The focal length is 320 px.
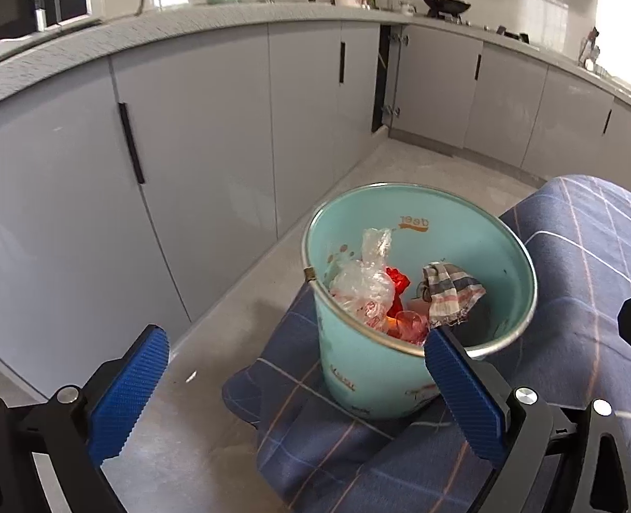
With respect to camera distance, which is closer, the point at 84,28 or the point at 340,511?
the point at 340,511

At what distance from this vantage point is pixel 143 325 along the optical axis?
0.626 meters

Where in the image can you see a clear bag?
[362,279]

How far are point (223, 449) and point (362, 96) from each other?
131.4 centimetres

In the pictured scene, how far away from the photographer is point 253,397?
0.455 meters

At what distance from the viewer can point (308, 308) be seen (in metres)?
0.491

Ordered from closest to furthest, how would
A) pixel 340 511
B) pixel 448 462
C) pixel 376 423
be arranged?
pixel 448 462 → pixel 340 511 → pixel 376 423

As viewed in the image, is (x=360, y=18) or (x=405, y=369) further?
(x=360, y=18)

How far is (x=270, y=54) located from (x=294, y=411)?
0.719 m

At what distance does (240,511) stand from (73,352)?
481 mm

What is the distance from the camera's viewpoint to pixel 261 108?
69.6cm

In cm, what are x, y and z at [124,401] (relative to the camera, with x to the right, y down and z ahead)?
(-5.4, 4.2, 7.3)

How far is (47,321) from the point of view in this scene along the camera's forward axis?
0.391 meters

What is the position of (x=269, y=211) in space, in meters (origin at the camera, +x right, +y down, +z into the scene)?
(-0.135, -0.132, 0.926)

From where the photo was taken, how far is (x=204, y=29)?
44.3cm

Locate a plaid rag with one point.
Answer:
[451, 292]

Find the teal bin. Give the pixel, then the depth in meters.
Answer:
(347, 355), 0.263 meters

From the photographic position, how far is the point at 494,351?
0.645 feet

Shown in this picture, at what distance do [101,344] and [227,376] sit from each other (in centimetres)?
33.5

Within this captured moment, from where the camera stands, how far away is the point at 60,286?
40.1 centimetres
